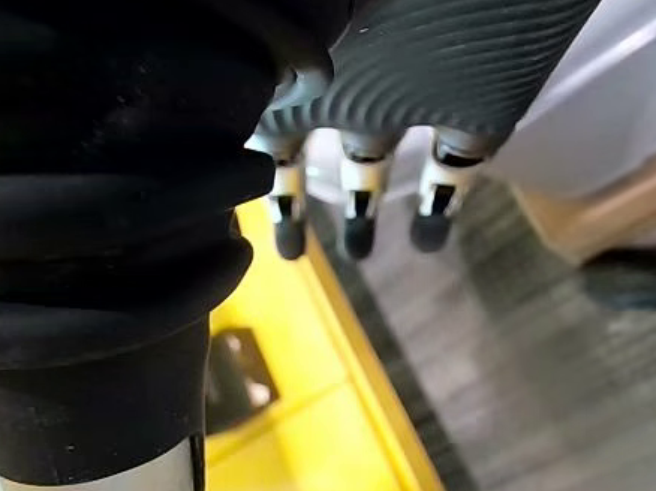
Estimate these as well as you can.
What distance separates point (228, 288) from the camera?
Point (228, 288) sits about 6.3 centimetres away.
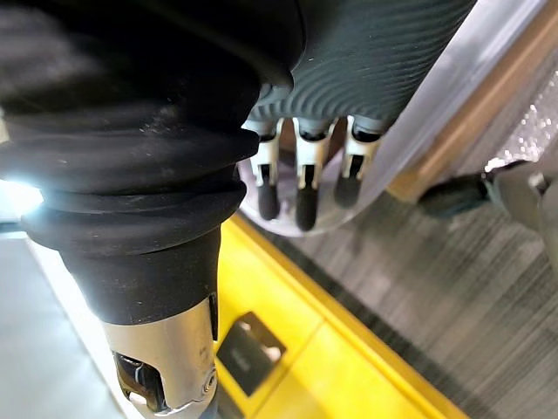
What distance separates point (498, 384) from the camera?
Point (498, 384) sits about 48.9 centimetres away.
